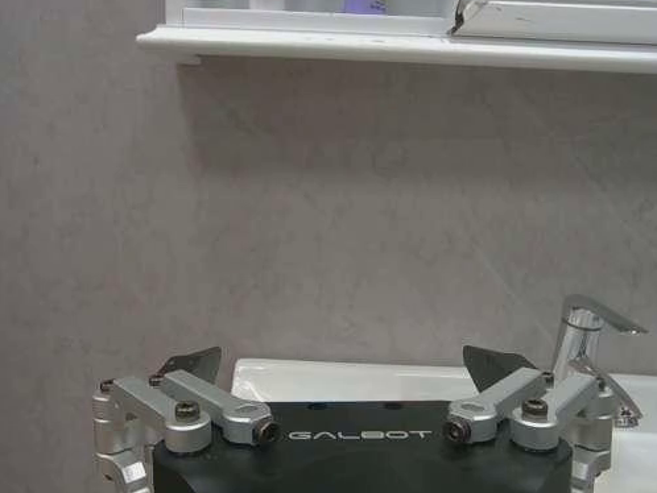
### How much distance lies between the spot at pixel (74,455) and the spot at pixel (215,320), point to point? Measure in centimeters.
approx. 29.1 cm

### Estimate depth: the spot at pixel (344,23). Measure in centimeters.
approx. 48.2 cm

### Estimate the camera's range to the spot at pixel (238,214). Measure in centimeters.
approx. 62.8 cm

